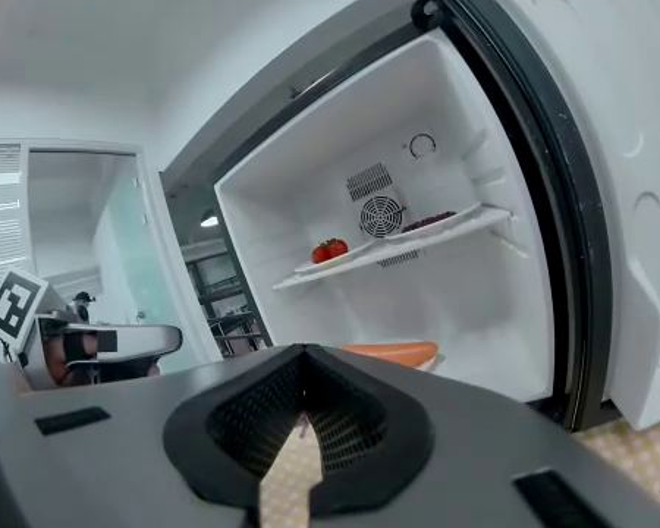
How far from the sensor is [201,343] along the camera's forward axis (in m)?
1.43

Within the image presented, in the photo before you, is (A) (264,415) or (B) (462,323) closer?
(A) (264,415)

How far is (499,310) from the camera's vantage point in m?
0.33

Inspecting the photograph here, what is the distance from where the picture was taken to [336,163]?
0.40m

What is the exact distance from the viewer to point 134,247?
1439 mm

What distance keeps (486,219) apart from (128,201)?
7.261ft

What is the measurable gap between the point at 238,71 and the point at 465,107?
1.47 metres

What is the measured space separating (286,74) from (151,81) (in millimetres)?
1655

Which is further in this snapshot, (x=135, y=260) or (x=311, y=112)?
(x=135, y=260)

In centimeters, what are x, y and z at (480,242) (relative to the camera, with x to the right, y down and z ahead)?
(25.4, -3.1, 34.0)

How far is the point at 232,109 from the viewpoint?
1136 mm

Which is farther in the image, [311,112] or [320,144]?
[320,144]

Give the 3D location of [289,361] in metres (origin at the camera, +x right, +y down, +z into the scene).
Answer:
(-0.017, 0.043, 0.094)

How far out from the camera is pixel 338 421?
83 millimetres

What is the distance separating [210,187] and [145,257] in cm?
166.1

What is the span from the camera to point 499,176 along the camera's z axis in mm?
179

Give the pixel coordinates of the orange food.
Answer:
[393, 354]

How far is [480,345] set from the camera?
1.031 feet
